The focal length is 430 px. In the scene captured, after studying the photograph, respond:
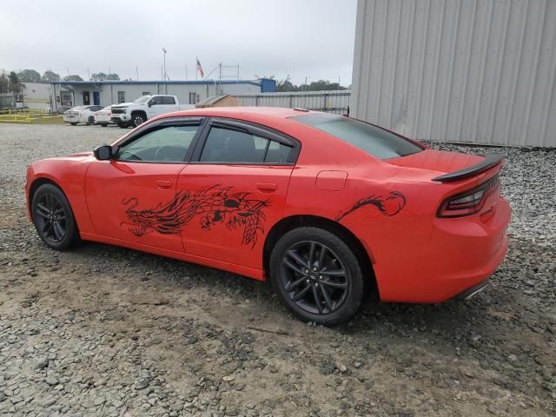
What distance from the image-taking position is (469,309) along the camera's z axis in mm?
3260

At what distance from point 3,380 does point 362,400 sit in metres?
2.01

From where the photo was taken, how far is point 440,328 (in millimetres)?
3002

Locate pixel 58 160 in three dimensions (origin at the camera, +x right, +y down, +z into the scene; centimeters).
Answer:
(-224, -49, 441)

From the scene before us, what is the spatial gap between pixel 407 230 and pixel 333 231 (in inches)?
19.6

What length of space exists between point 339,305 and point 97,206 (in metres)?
2.48

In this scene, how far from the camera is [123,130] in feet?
72.8

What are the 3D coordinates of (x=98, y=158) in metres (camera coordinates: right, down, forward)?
(-1.65, -0.46, 3.97)

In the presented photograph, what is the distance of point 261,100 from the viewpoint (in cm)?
2580

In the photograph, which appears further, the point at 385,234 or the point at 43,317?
the point at 43,317

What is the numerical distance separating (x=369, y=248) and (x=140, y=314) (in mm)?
1753

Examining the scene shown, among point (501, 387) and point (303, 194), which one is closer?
point (501, 387)

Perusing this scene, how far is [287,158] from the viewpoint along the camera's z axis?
308cm

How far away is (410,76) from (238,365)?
9.25 m

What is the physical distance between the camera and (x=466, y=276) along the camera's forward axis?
2564 millimetres

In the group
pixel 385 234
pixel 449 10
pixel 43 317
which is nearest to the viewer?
pixel 385 234

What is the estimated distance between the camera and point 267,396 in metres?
2.33

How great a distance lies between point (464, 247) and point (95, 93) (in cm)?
4776

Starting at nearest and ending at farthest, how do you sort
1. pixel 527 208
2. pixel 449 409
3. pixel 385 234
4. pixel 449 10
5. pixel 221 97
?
pixel 449 409
pixel 385 234
pixel 527 208
pixel 449 10
pixel 221 97

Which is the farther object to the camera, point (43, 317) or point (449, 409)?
point (43, 317)

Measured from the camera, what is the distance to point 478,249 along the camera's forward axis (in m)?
2.56

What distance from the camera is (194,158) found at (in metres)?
3.52

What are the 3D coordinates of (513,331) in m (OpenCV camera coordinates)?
(1.61, 0.84, 2.96)
